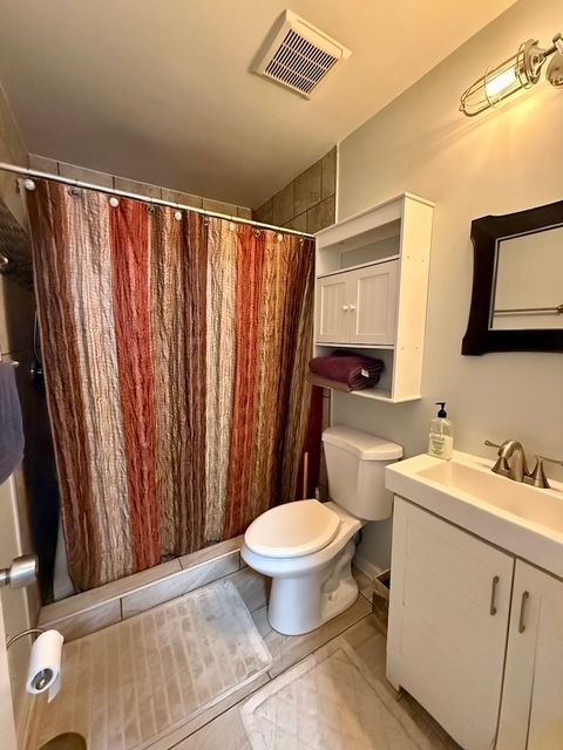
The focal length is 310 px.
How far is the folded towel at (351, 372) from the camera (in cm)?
153.7
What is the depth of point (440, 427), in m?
1.254
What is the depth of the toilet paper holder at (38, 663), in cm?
75.6
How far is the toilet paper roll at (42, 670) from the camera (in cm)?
75.5
